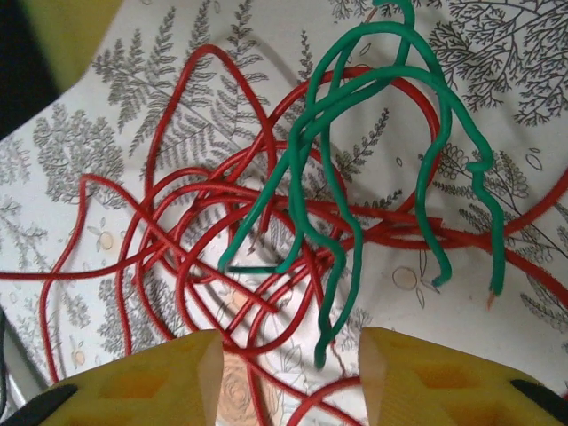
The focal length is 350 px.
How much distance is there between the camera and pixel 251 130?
0.139 m

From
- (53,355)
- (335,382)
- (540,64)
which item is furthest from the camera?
(53,355)

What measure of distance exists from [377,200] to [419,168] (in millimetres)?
18

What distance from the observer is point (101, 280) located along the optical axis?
17.8 cm

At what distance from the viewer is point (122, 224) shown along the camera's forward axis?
16.9 centimetres

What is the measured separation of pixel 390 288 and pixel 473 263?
2.8 centimetres

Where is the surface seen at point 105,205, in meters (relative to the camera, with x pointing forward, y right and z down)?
(0.173, -0.091, -0.004)

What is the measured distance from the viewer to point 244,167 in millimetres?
129

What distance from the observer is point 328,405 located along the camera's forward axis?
0.135 m

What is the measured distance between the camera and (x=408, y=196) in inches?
4.68

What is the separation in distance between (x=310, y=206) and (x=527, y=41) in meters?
0.082

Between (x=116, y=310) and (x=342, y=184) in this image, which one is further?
(x=116, y=310)

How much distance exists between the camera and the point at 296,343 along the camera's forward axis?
139 mm

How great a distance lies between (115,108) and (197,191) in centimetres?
6.1

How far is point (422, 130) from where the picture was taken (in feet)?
0.378

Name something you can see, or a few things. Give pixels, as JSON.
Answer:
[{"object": "cables", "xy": [257, 231]}]

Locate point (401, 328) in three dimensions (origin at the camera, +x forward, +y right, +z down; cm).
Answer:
(12.3, 4.1, 4.1)

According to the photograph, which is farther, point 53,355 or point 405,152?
point 53,355
